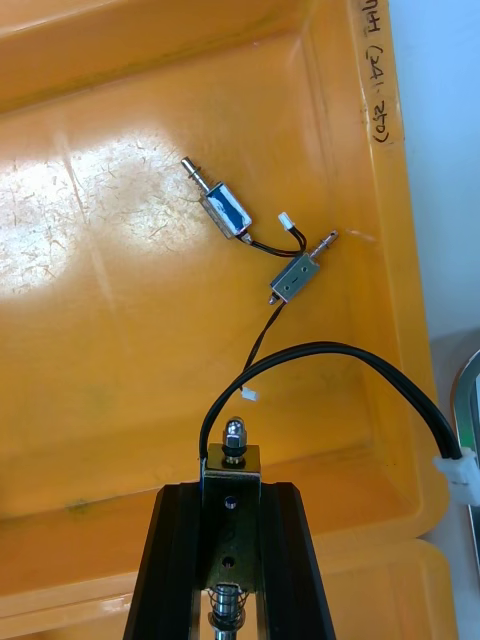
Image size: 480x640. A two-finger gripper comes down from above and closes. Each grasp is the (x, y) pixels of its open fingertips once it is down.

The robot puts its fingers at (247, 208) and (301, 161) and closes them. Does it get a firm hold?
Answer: No

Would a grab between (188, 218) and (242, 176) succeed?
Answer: Yes

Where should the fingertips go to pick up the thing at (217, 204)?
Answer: [[194, 226], [247, 183]]

